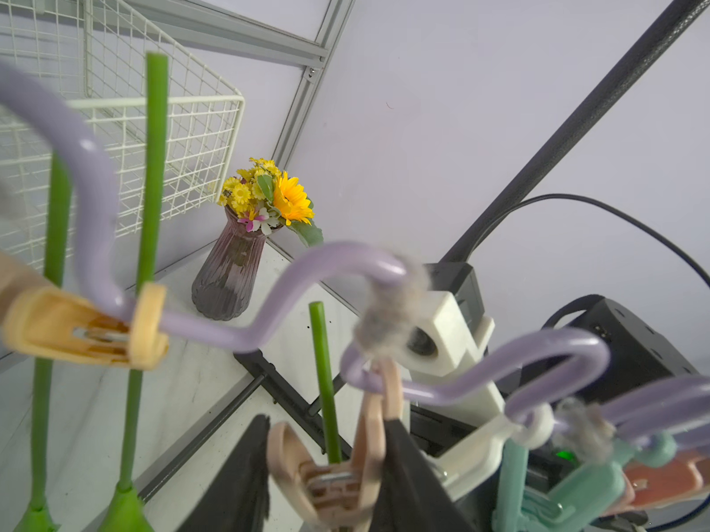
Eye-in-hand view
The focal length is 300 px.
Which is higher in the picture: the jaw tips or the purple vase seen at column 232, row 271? The purple vase seen at column 232, row 271 is higher in the picture.
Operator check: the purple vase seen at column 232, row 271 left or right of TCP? My answer: left.
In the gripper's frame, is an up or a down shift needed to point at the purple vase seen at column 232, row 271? Move down.
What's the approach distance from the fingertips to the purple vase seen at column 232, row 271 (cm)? Something like 36.7 cm.
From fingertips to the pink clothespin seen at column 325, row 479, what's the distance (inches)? Estimated at 0.5 in.
